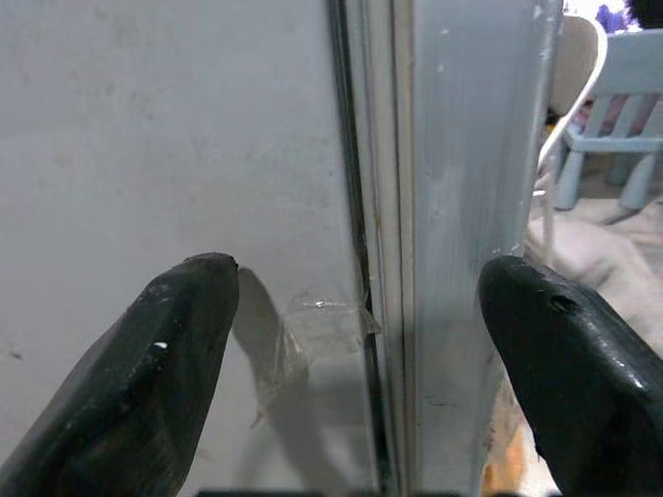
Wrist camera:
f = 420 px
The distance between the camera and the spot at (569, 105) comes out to 31.5 inches.
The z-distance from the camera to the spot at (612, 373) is 2.4 inches.
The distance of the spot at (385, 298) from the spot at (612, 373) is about 2.5 inches.
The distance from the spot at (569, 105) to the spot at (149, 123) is 35.1 inches.
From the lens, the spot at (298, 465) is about 6.6 inches away.
